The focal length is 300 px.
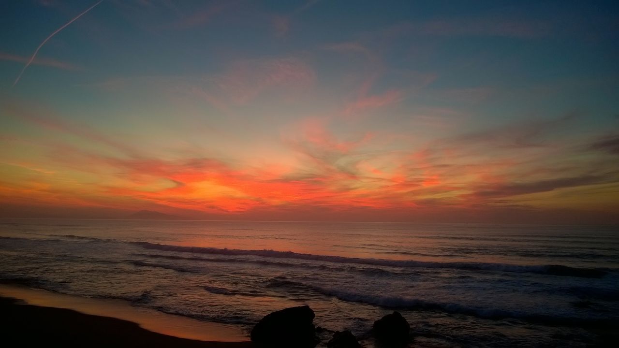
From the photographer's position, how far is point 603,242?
149 ft

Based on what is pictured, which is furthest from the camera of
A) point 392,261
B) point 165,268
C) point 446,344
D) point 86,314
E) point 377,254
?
point 377,254

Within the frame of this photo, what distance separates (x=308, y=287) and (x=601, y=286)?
57.8ft

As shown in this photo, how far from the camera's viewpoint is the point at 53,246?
3788 centimetres

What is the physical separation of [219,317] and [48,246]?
3992cm

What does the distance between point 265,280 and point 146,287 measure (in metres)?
6.95

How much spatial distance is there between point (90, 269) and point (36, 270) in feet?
10.5

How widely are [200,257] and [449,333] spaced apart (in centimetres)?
2694

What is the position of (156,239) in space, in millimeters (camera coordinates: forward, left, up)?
(55750, 28458, -12184)

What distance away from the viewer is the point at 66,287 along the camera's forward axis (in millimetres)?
16391

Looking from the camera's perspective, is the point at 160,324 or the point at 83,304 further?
the point at 83,304

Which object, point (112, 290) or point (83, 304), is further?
point (112, 290)

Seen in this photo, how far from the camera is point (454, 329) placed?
1082 centimetres

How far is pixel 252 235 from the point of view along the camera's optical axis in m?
70.0

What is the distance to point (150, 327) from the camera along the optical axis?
10430 mm

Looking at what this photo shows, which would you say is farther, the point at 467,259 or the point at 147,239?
the point at 147,239

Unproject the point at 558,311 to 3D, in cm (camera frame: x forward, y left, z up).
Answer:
(1322, -1099, -607)

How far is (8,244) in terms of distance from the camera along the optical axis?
38625mm

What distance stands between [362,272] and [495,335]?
1272 cm

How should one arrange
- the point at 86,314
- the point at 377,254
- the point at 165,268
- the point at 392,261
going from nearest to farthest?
the point at 86,314 → the point at 165,268 → the point at 392,261 → the point at 377,254

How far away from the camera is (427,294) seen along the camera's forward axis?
16.0 meters

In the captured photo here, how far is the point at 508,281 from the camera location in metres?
19.9

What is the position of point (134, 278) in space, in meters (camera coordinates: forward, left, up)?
(19.48, 11.36, -6.77)
